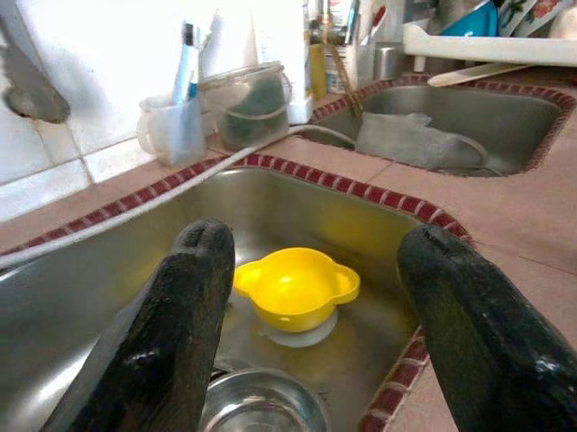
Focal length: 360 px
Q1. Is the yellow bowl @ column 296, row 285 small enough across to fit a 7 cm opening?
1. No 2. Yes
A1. 1

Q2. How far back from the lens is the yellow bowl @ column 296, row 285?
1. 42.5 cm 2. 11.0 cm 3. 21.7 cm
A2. 1

